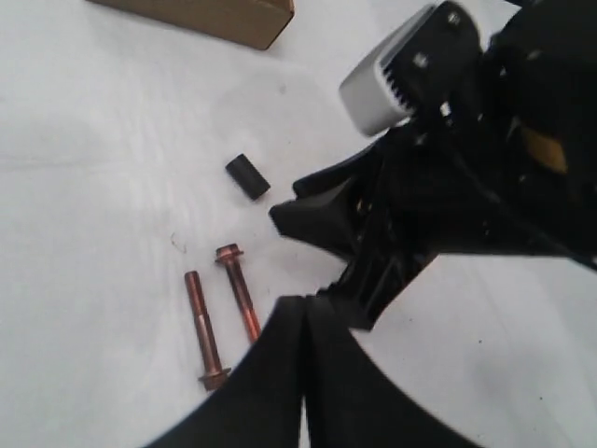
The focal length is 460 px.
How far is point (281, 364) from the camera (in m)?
0.083
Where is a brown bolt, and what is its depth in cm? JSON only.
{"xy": [227, 256], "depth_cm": 31.4}
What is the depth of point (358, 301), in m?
0.192
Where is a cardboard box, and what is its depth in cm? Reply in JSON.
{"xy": [247, 22], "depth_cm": 37.9}
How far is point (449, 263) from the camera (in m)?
0.445
